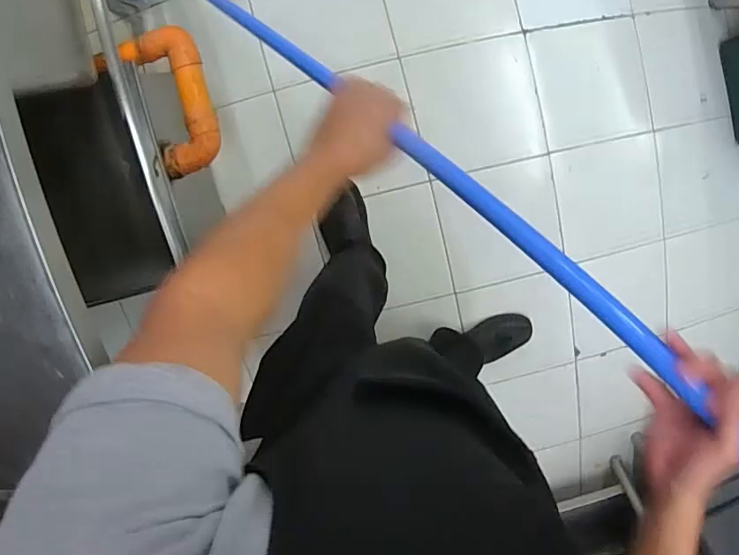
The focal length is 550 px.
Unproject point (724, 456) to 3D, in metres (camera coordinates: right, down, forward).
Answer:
(0.320, 0.165, 0.396)

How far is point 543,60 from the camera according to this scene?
1193mm

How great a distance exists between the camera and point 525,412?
147.3cm

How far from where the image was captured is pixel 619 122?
1239 millimetres

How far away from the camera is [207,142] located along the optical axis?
3.016 ft

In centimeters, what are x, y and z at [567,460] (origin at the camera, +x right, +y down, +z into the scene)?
(65.2, 60.9, 164.4)

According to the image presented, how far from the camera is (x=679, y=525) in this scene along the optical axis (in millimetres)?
400

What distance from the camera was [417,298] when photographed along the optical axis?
1.400 metres

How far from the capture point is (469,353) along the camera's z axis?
1399 mm

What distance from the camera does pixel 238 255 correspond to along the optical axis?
427 millimetres

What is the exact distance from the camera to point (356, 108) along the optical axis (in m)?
0.618

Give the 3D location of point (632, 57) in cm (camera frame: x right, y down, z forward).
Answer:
(67.2, -55.0, 118.6)
